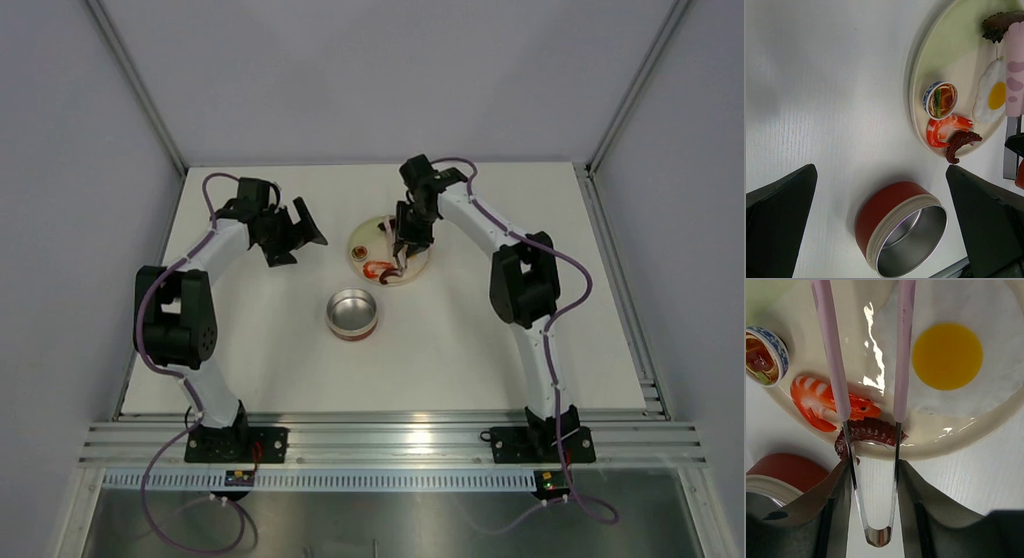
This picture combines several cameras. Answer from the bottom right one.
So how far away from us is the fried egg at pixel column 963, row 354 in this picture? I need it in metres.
0.148 m.
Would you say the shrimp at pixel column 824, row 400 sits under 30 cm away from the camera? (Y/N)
Y
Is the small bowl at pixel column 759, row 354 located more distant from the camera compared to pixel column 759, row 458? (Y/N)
N
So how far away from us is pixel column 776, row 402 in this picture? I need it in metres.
The depth is 0.219 m.
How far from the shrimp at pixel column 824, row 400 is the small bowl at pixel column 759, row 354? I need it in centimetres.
Roughly 5.1 cm in a straight line.
